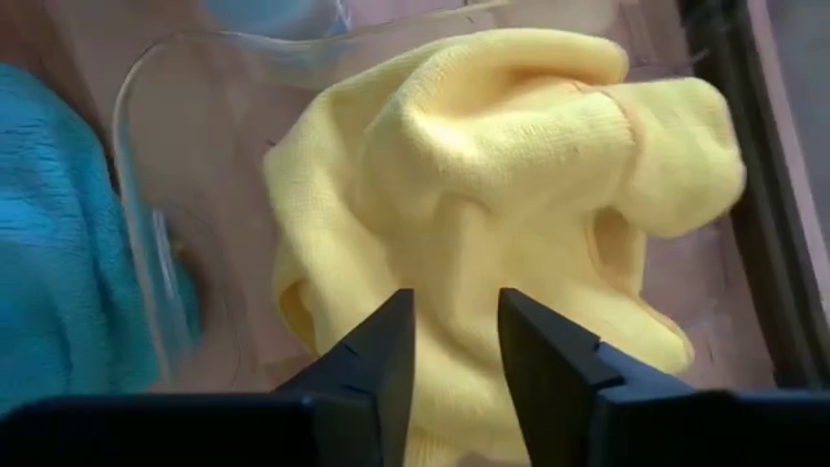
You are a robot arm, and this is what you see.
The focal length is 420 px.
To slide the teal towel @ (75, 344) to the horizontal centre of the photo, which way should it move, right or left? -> Right.
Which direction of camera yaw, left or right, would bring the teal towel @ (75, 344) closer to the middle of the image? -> Left.
